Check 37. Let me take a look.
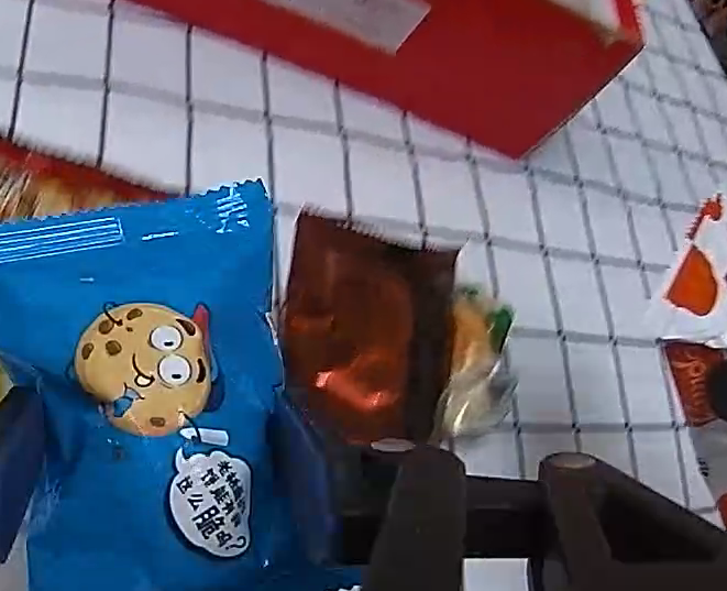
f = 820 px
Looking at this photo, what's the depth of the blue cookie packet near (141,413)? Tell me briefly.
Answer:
Around 13.7 centimetres.
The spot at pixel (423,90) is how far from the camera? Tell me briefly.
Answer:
39.9 centimetres or so.
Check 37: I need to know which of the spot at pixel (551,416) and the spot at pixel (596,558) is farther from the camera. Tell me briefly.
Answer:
The spot at pixel (551,416) is farther.
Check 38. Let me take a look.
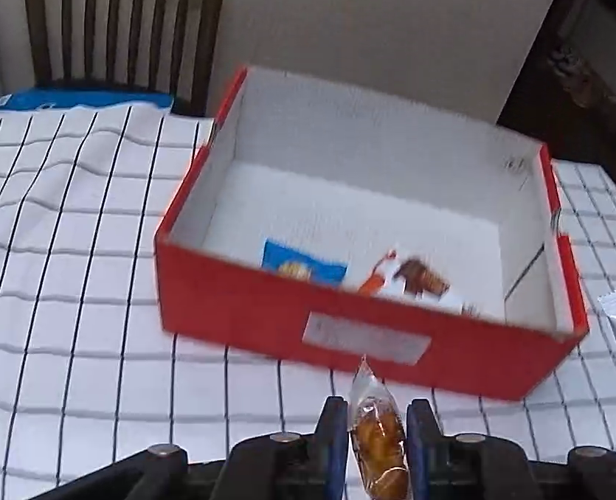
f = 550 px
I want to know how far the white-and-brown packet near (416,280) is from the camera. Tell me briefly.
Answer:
Somewhere near 43.0 centimetres.
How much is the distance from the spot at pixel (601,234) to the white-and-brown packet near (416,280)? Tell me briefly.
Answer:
Just about 28.4 centimetres.
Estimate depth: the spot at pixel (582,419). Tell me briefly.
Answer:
Depth: 39.9 centimetres.
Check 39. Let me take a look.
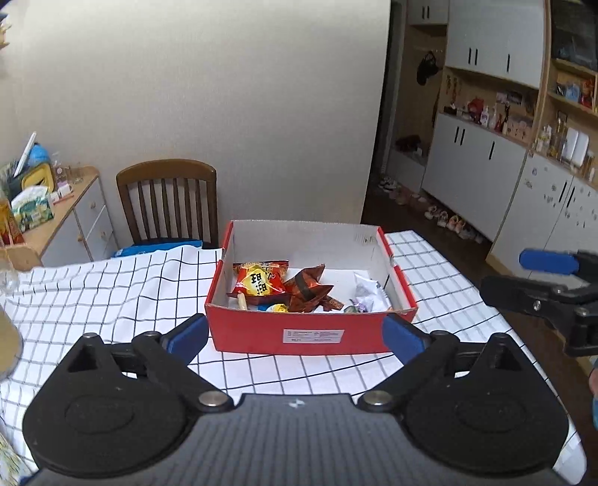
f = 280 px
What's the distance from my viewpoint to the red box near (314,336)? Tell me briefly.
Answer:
The camera is 36.4 centimetres from the red box near (314,336).
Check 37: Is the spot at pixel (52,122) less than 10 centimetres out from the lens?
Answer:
no
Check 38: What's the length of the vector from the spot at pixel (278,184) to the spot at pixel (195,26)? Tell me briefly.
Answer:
roughly 68.7 centimetres
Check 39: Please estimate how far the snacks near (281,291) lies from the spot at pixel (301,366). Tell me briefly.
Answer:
approx 12.8 centimetres
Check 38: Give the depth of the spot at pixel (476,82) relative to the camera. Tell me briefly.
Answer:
134.3 centimetres, roughly.
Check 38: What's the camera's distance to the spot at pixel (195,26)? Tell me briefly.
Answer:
Looks like 104.2 centimetres.
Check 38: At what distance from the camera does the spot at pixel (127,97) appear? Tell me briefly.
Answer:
Estimated at 108.1 centimetres.
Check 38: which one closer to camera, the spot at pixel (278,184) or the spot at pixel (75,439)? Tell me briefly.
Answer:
Should be the spot at pixel (75,439).
